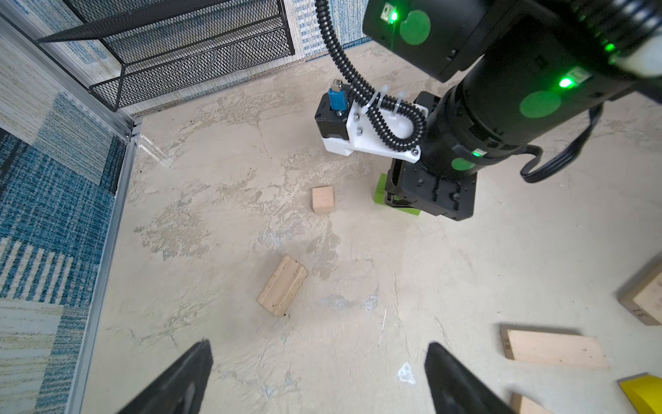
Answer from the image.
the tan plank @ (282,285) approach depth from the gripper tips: 13.7 centimetres.
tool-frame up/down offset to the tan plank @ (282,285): 11.5 centimetres down.
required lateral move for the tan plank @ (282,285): Left.
